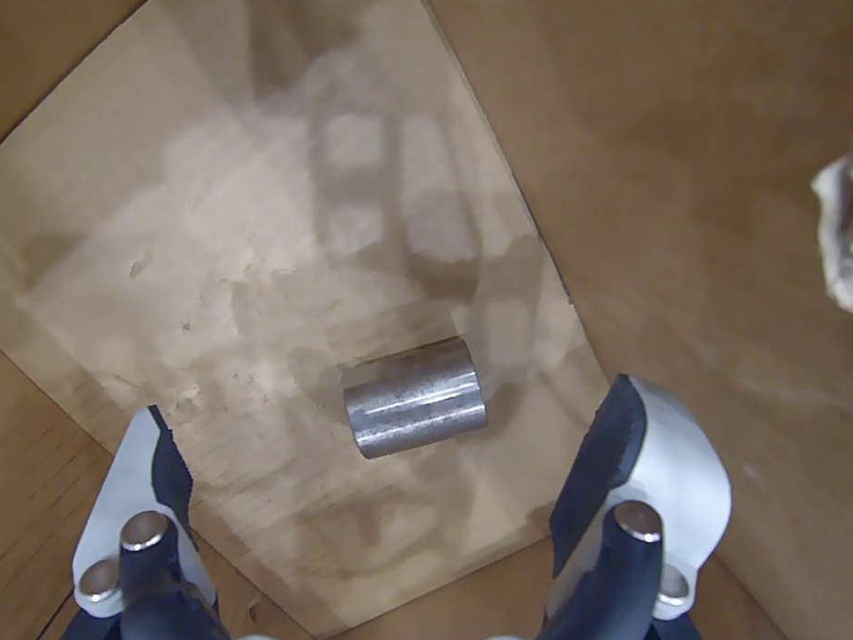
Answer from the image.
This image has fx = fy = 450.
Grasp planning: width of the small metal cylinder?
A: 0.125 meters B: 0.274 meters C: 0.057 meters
C
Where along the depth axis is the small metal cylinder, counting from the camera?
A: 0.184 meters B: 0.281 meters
A
